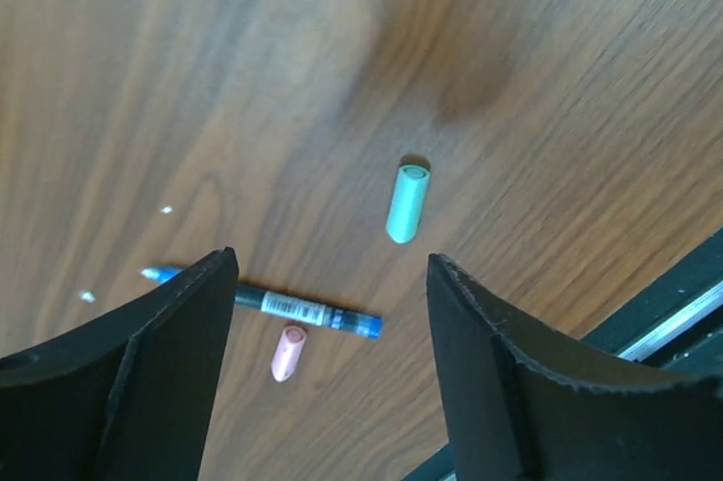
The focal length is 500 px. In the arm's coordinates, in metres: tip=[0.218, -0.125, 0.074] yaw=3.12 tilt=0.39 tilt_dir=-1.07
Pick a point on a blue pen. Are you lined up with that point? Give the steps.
Blue pen: at (279, 305)
Where the gripper would land: (366, 165)
Gap right in the image ≈ -0.040 m
Gap up in the image ≈ -0.077 m
Image right, in the arm's axes = (cos(yaw), sin(yaw)) = (cos(3.12), sin(3.12)) = (-1.000, 0.022)
Image up, in the arm's axes = (-sin(yaw), cos(yaw)) = (-0.022, -1.000)
Move = gap right × image right + gap up × image up = -0.040 × (-1.000, 0.022) + (-0.077) × (-0.022, -1.000) = (0.042, 0.076) m
Goal = tip + move = (0.218, -0.125) + (0.042, 0.076) = (0.260, -0.049) m
Length of the move = √(0.042² + 0.076²) = 0.087 m
Lined up (within 0.02 m)? 0.087 ≥ 0.02, so no
